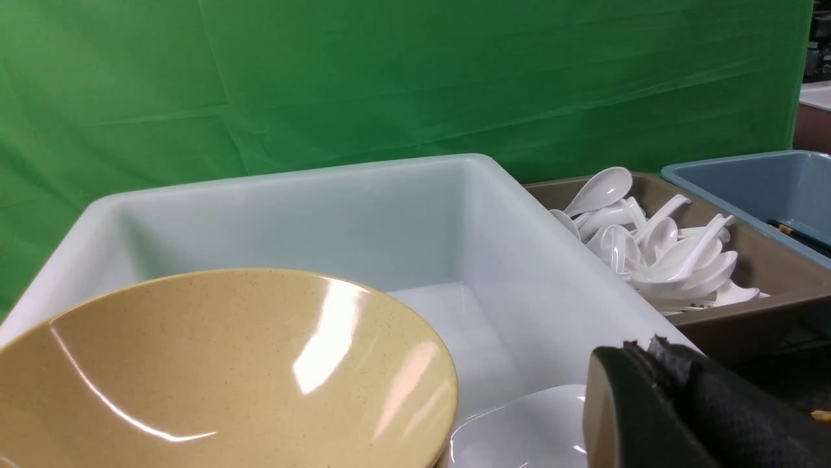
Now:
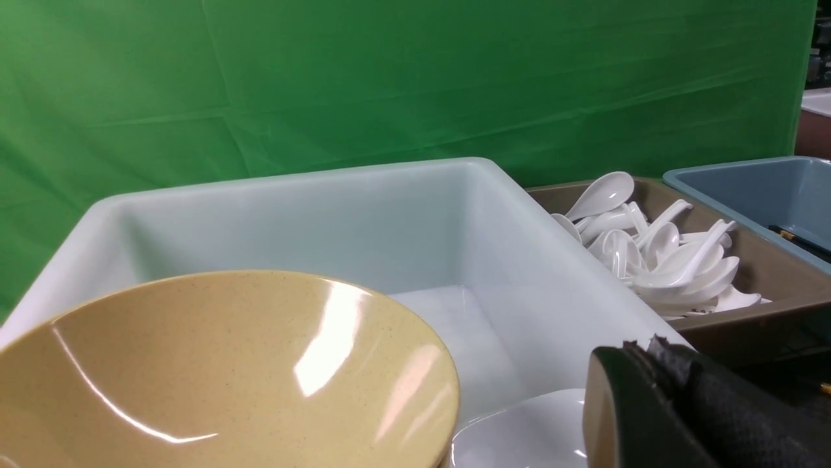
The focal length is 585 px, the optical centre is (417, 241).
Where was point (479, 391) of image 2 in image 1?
[478, 387]
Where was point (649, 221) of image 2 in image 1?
[647, 216]
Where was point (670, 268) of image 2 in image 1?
[669, 263]
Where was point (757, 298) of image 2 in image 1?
[755, 292]
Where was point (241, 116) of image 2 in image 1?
[238, 114]
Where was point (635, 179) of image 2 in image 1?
[633, 174]
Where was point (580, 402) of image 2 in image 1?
[580, 398]
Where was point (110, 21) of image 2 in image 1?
[106, 19]
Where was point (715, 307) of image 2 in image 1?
[714, 301]
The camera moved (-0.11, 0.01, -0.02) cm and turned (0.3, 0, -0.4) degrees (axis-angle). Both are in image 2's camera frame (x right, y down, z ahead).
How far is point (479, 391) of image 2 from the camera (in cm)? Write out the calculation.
Same point in image 1: (478, 387)
Lens distortion: small
With the camera's turn undone = (478, 387) rotated by (-0.3, 0, 0.4) degrees = (477, 391)
Parallax in x = 477 - 479 = -2 px, too small to triangulate
Depth by eye ≈ 52.2 cm
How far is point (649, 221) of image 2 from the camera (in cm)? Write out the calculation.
Same point in image 1: (647, 216)
Lens distortion: small
With the camera's turn undone = (647, 216) rotated by (-0.3, 0, 0.4) degrees = (647, 221)
Parallax in x = 647 - 649 = -2 px, too small to triangulate
Depth by eye ≈ 68.7 cm
